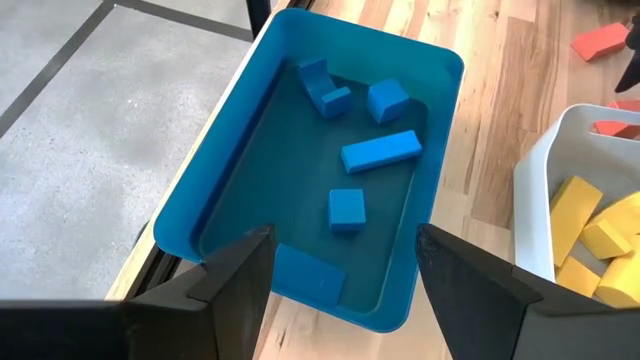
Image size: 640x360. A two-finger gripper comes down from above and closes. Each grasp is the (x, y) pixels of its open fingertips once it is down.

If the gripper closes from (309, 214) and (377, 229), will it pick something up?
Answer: Yes

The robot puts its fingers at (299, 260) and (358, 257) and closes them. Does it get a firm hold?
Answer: No

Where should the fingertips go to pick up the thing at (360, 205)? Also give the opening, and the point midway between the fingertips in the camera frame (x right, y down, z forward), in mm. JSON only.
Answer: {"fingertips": [[316, 215], [371, 215]], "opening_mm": 51, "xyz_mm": [20, 29, 294]}

